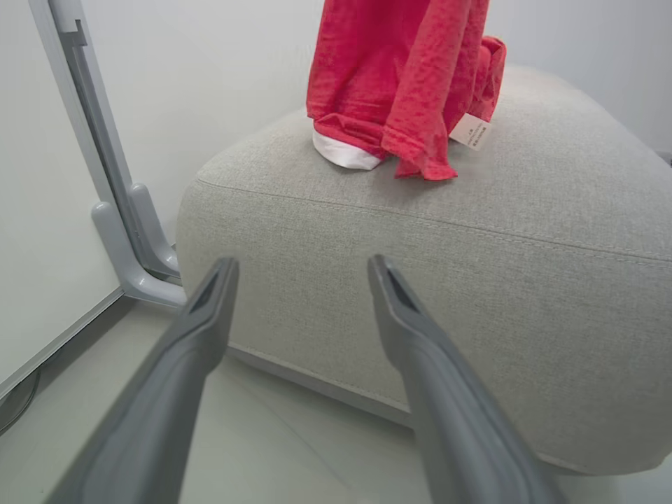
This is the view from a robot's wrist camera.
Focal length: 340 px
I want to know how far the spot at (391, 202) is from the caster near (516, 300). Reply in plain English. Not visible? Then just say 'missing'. missing
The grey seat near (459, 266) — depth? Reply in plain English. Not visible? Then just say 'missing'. I'd estimate 11.2 inches.
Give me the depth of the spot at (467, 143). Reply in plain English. I'd say 14.1 inches.
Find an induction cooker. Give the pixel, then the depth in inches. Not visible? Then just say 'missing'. missing
